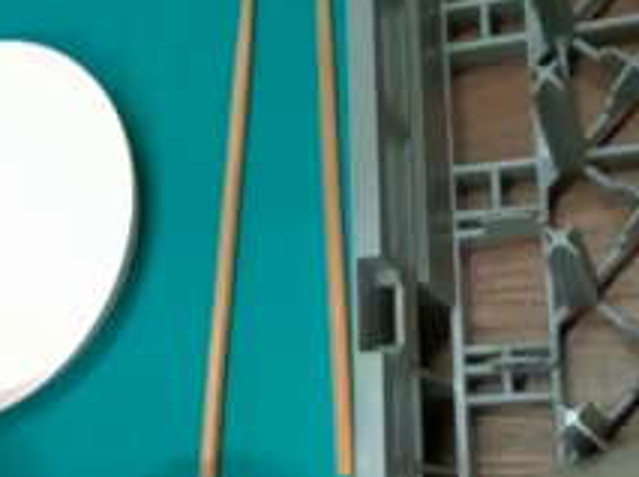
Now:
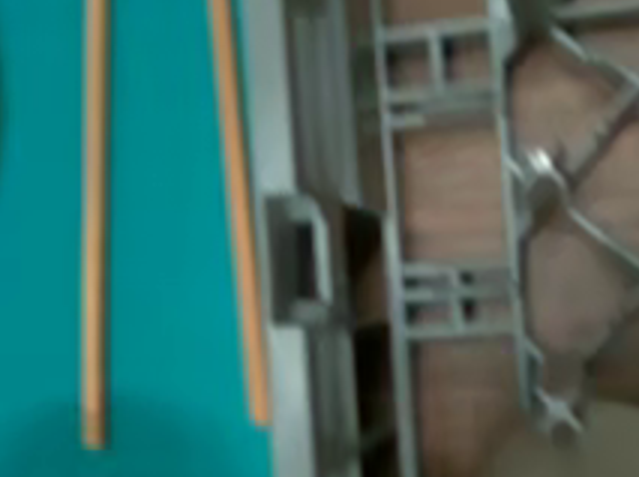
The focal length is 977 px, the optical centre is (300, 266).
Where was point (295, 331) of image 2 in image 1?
[376, 359]
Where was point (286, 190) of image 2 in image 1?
[374, 258]
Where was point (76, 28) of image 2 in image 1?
[218, 164]
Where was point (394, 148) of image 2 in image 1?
[461, 258]
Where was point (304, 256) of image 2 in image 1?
[387, 312]
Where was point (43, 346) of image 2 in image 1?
[172, 411]
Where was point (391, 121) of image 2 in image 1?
[459, 233]
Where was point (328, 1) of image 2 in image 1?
[412, 136]
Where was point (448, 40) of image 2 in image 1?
[505, 174]
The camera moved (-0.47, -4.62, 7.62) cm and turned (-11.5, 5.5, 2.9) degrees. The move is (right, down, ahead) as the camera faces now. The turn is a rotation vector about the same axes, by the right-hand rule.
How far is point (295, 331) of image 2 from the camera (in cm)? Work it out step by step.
Same point in image 1: (376, 359)
Lens distortion: small
Without the rotation = (376, 359) rotated by (11.5, -5.5, -2.9) degrees = (281, 161)
Shift in y = 161 - 331 = -170 px
Pixels from centre = 161 - 266 = -105 px
Depth = (focal length · move down - pixels from centre · move ahead) / shift = (977 · (-4.62) - (-105) · 7.62) / (-170) = (-4513.74 - (-800.1)) / (-170) = -3713.64 / (-170) = 21.8 cm
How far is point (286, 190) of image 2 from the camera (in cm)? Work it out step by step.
Same point in image 1: (374, 258)
Lens distortion: small
Without the rotation = (374, 258) rotated by (11.5, -5.5, -2.9) degrees = (275, 58)
Shift in y = 58 - 190 = -132 px
Pixels from centre = 58 - 266 = -208 px
Depth = (focal length · move down - pixels from centre · move ahead) / shift = (977 · (-4.62) - (-208) · 7.62) / (-132) = (-4513.74 - (-1584.96)) / (-132) = -2928.78 / (-132) = 22.2 cm
